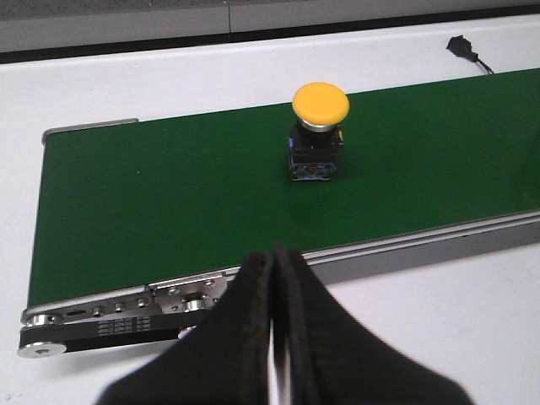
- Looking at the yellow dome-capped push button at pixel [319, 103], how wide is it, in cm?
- 3.6 centimeters
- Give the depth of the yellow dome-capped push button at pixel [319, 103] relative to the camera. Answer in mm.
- 266 millimeters
